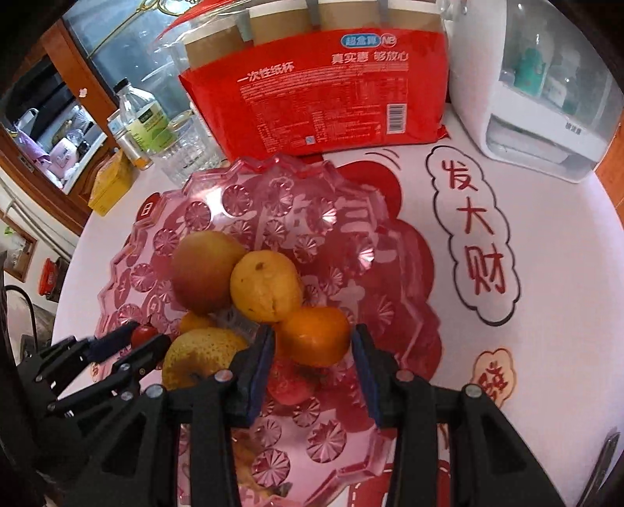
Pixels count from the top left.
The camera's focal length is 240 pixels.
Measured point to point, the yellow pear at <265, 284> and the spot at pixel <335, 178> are 9 cm apart.
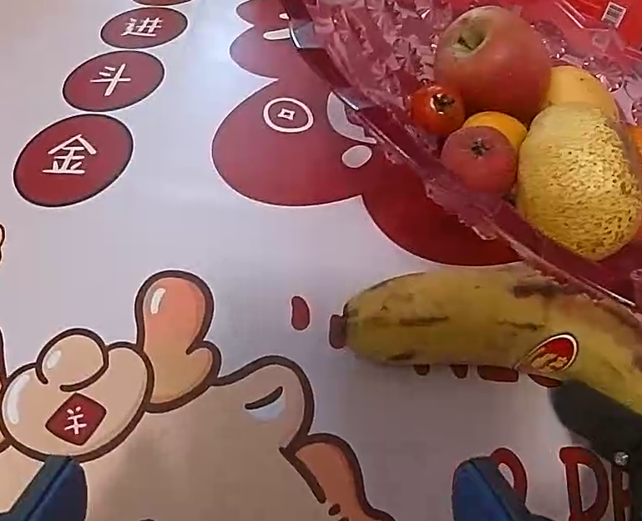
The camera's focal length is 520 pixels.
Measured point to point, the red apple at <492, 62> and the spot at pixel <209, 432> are 21 cm apart.
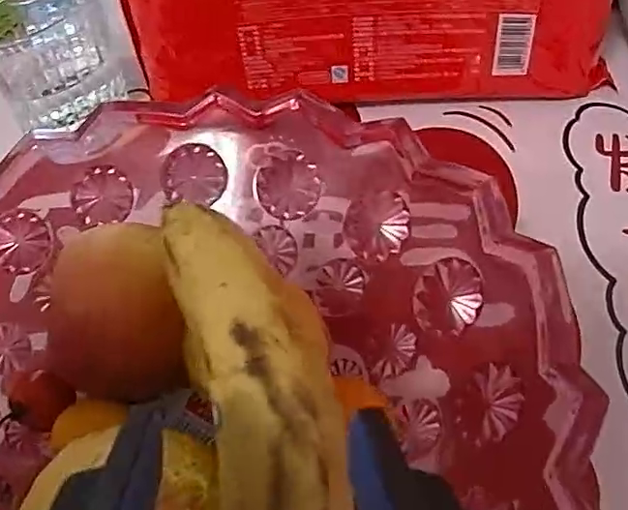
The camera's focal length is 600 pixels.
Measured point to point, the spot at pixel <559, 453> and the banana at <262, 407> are 8 cm apart.
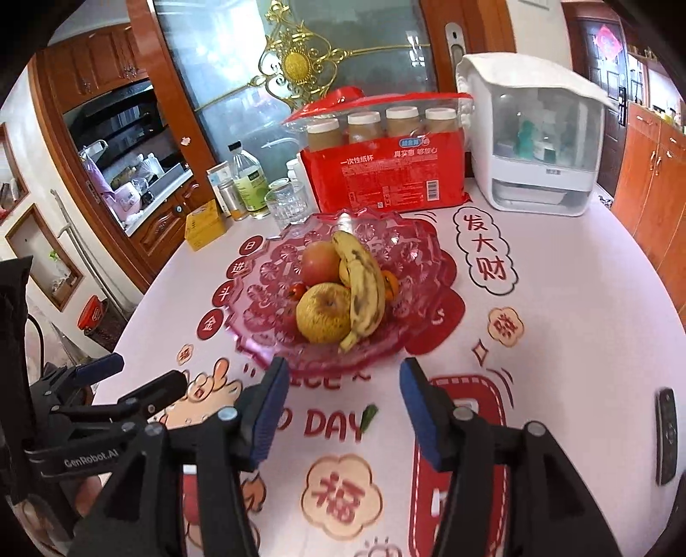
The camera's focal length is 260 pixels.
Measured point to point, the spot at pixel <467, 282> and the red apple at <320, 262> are 20 cm apart.
